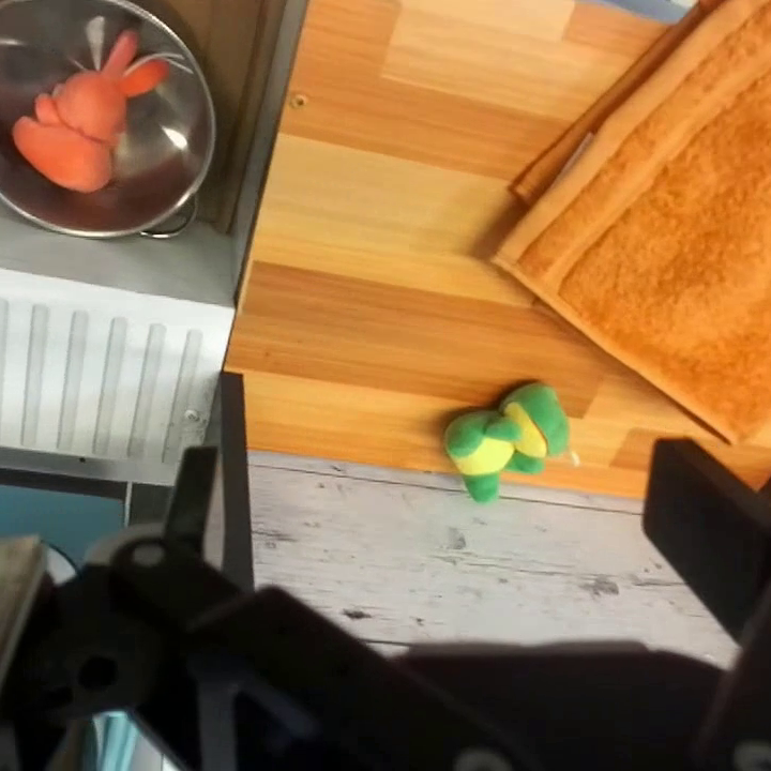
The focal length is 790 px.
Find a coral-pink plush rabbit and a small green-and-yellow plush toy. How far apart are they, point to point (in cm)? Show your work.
Coral-pink plush rabbit: at (80, 118), depth: about 38.2 cm
Small green-and-yellow plush toy: at (504, 437), depth: about 40.0 cm
Offset in the image plane: about 26.2 cm
Depth offset = 40.0 - 38.2 = 1.8 cm
Total distance = sqrt(offset in the image plane^2 + depth offset^2) = sqrt(26.2^2 + 1.8^2) = 26.3 cm
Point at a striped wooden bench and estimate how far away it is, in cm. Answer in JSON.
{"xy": [392, 193], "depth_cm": 35.2}
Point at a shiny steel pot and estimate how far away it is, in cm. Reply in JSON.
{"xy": [162, 178], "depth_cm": 39.7}
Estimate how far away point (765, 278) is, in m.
0.37
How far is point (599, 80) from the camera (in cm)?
33.3
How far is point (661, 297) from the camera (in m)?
0.37
